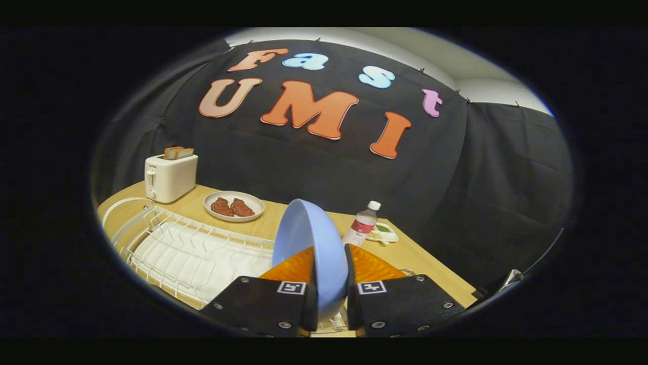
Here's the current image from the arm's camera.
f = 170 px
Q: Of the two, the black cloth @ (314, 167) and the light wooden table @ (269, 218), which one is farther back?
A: I think the black cloth.
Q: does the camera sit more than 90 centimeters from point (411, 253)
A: no
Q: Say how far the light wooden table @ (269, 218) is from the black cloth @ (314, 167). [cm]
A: Best guess: 31 centimeters.
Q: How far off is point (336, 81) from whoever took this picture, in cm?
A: Roughly 58 centimeters from the viewpoint.
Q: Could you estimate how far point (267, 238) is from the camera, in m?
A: Depth: 0.40 meters.
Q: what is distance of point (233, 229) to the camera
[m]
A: Its depth is about 0.38 meters.
